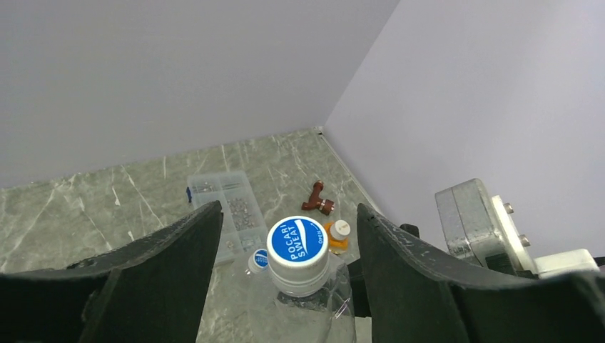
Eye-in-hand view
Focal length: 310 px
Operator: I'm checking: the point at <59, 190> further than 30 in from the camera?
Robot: No.
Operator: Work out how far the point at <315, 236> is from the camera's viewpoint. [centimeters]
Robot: 14.7
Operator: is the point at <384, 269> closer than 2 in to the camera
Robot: No.
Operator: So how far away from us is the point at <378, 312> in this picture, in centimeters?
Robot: 10.4
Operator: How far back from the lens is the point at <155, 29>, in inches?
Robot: 19.2
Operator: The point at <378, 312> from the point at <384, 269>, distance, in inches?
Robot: 0.8
